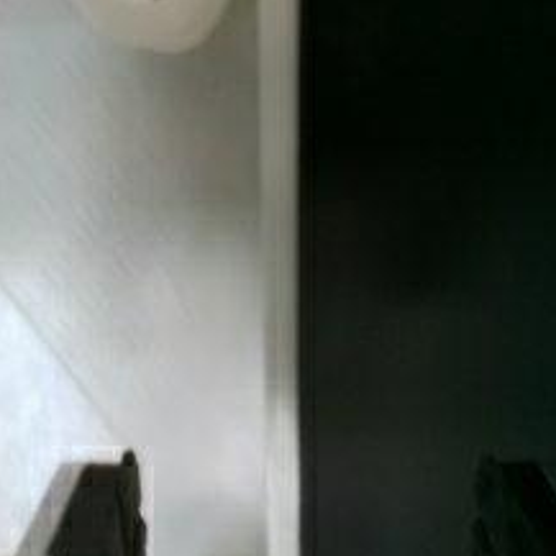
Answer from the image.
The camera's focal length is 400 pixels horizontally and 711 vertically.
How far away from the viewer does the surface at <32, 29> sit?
97 millimetres

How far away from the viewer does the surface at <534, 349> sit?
118 millimetres

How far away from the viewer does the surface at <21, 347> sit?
111 millimetres

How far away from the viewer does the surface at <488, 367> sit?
118 millimetres

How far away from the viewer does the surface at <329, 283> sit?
112 millimetres

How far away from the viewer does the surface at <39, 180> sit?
104 millimetres

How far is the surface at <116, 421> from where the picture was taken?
116 millimetres

